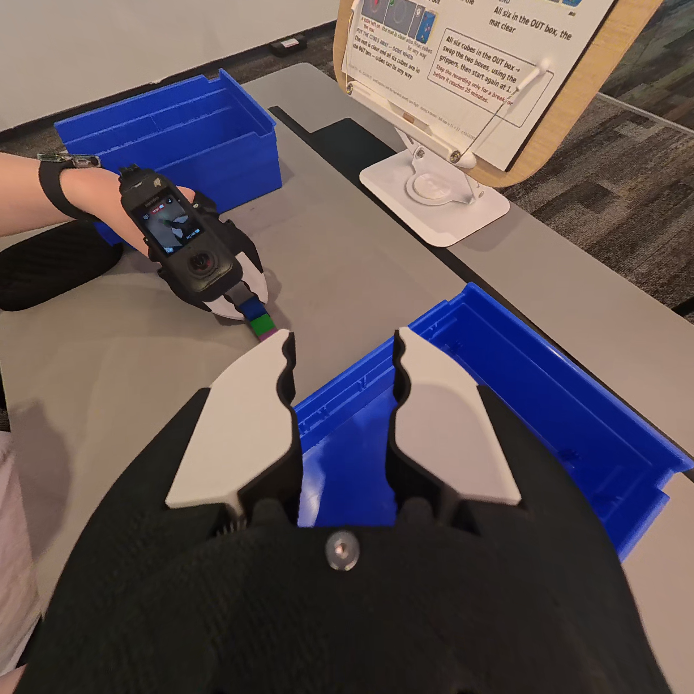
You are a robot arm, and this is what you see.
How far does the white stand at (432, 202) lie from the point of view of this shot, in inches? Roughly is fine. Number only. 19
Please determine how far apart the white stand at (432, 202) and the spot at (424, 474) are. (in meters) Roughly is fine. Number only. 0.50
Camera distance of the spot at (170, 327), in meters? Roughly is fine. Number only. 0.40
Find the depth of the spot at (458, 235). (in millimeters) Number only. 447
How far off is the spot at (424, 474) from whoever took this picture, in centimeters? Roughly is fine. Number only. 7
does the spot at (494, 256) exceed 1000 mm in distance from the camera no
